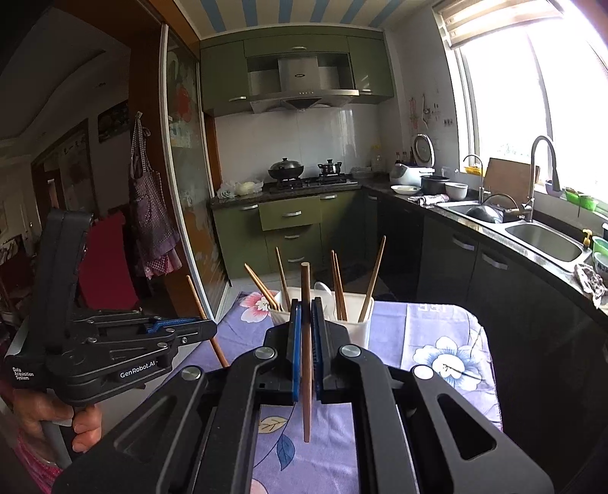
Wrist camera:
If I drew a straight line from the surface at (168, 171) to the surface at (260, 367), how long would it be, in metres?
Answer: 1.390 m.
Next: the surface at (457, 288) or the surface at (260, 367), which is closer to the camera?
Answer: The surface at (260, 367).
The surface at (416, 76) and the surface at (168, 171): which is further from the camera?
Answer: The surface at (416, 76).
